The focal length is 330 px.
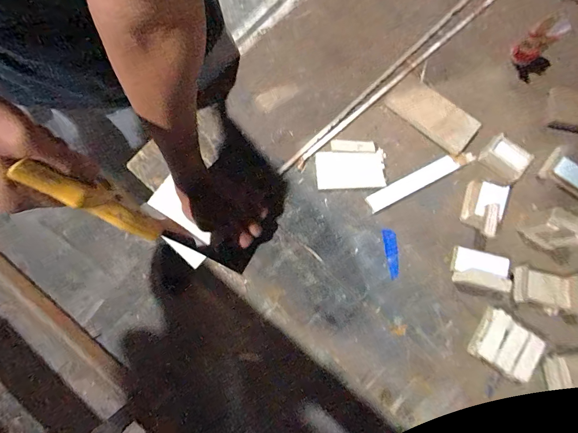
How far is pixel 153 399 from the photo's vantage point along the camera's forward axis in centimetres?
112.3

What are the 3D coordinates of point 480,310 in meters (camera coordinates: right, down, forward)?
(0.292, 0.143, 0.505)

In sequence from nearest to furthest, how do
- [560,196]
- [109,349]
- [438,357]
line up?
[438,357] → [560,196] → [109,349]

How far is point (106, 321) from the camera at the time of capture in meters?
1.200

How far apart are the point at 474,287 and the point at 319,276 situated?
24.2 centimetres

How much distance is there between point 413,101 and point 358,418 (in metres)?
1.061

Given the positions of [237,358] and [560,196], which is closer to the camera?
[560,196]

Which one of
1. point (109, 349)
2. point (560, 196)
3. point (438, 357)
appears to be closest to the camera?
point (438, 357)

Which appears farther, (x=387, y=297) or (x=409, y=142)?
(x=409, y=142)

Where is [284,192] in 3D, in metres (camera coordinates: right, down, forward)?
(-0.008, -0.040, 0.541)

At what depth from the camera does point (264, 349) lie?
4.072 feet

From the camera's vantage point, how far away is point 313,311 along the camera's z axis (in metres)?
0.503

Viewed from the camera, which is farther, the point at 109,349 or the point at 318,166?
the point at 109,349

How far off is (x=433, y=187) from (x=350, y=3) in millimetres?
389

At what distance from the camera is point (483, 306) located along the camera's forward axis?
50.6 cm

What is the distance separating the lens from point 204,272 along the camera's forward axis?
1.292 m

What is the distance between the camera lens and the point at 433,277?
51.9 centimetres

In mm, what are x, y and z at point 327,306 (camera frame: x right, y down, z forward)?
(59, 136, 504)

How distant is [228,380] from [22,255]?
887 mm

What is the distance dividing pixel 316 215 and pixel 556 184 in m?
0.403

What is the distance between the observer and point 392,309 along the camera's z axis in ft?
1.667

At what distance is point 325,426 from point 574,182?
1.050m

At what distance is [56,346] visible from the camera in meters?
1.196
